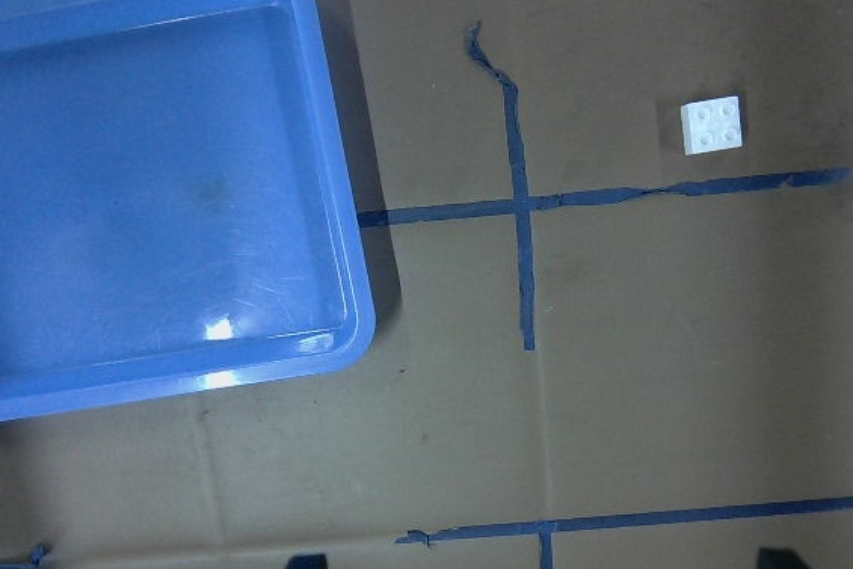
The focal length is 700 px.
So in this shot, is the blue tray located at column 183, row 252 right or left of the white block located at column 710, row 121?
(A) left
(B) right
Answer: A
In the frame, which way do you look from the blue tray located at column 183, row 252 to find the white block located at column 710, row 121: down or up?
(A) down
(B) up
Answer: B
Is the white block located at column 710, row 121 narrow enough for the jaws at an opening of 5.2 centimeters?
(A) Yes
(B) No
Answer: A
